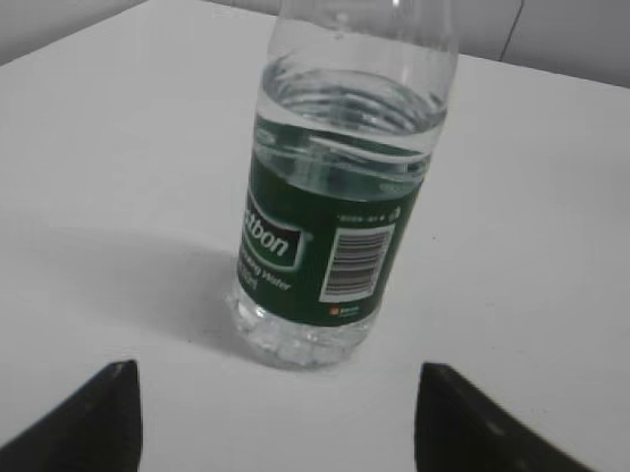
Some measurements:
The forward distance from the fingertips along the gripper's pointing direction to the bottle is 0.063 m.
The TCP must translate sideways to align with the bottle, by 0.017 m right.
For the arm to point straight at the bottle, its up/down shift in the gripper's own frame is 0.023 m up.
